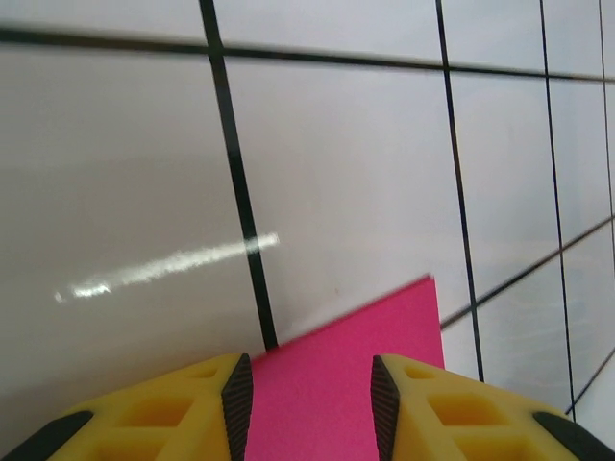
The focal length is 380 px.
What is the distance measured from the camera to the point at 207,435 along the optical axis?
6.0 centimetres

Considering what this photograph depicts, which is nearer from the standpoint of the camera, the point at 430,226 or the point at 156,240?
the point at 156,240

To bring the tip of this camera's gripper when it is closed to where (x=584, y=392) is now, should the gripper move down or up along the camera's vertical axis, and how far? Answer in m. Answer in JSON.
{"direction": "down", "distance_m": 0.071}

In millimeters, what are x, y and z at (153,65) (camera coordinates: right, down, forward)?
(-34, -37, 83)

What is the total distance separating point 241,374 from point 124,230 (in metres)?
0.041

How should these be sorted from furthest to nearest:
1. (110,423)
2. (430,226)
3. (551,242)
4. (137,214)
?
(551,242)
(430,226)
(137,214)
(110,423)

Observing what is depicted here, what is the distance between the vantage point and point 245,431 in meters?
0.091

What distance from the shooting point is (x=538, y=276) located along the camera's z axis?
204 millimetres

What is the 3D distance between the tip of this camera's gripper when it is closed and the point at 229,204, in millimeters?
46

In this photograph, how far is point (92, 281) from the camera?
0.251 feet

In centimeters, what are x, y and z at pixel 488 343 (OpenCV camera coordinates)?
(8.3, 5.0, 17.2)

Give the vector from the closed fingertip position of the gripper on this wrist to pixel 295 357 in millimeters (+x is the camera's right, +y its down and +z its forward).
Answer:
(-4, 1, 13)

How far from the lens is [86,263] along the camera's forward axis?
76mm

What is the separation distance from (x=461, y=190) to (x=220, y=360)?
120mm

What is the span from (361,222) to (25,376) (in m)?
0.093

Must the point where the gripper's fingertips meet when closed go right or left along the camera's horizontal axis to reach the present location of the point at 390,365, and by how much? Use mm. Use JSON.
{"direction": "right", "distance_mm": 17}

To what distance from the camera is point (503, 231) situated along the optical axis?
0.179 m

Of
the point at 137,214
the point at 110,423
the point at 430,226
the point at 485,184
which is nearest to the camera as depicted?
the point at 110,423

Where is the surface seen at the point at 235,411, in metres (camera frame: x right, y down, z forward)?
(-0.015, 0.038, 0.081)

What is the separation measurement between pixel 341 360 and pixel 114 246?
73 millimetres

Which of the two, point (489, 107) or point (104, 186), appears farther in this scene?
point (489, 107)

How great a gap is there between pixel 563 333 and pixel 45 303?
0.260 meters

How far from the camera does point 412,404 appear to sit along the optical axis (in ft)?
0.216

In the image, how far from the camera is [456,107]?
15.5 centimetres

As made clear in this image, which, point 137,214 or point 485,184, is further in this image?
point 485,184

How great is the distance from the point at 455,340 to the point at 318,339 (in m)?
0.074

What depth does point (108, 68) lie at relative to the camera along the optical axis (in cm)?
7.8
